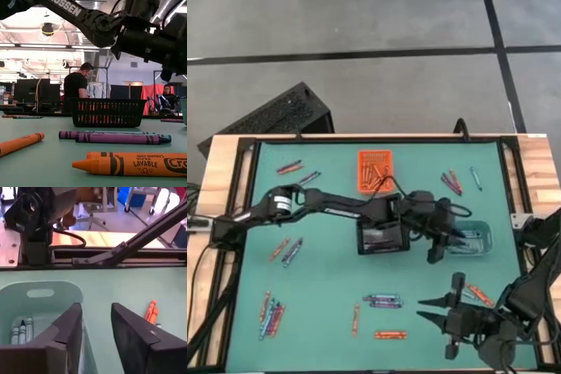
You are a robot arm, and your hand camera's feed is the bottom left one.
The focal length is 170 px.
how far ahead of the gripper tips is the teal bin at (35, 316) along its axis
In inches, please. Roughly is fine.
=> 4 in
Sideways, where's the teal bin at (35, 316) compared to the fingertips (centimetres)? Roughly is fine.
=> 8 cm left
